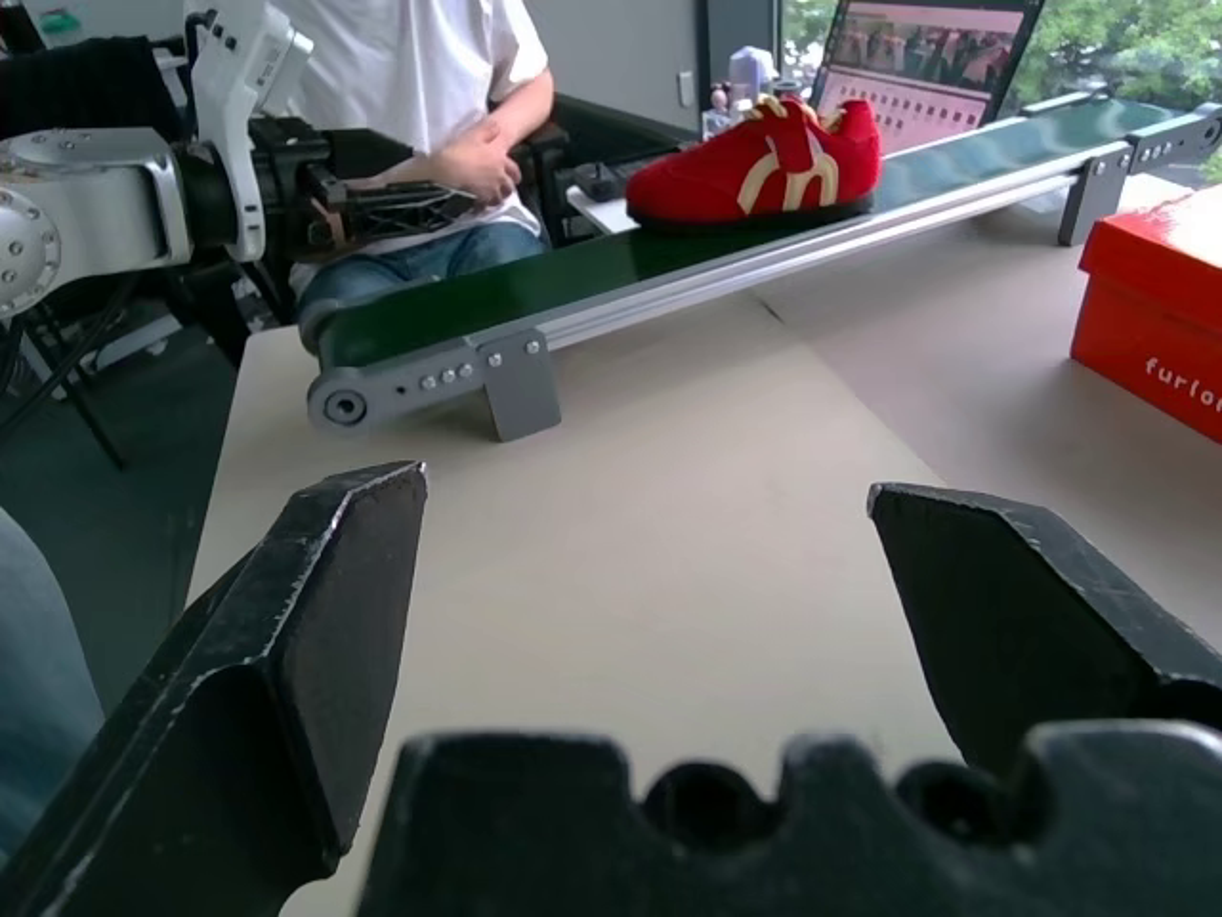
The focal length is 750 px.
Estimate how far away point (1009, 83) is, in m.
0.726
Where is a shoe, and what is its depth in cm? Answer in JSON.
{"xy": [791, 167], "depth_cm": 36.5}
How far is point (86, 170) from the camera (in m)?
0.314
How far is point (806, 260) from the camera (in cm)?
38.0
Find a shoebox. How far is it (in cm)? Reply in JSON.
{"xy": [1148, 335], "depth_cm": 32.2}
